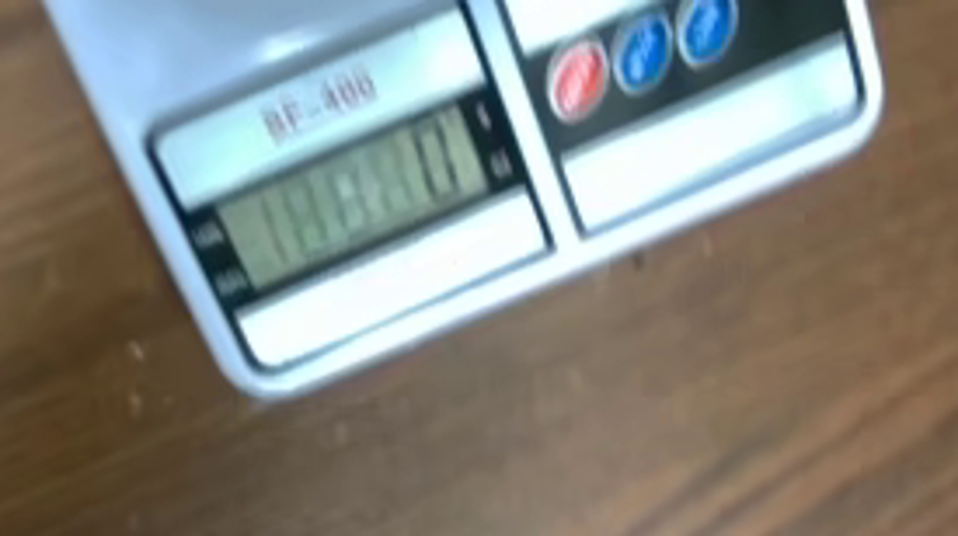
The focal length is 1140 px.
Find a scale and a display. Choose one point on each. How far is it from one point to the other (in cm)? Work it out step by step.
Scale: at (433, 109), depth ≈ 22.4 cm
Display: at (395, 179), depth ≈ 22.7 cm
Gap across the image ≈ 1.5 cm
Depth gap = 22.7 - 22.4 = 0.3 cm
Total distance = √(gap across the image² + depth gap²) = √(1.5² + 0.3²) = 1.5 cm
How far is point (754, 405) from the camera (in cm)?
26.7
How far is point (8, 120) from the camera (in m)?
0.23
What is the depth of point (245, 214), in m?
0.22
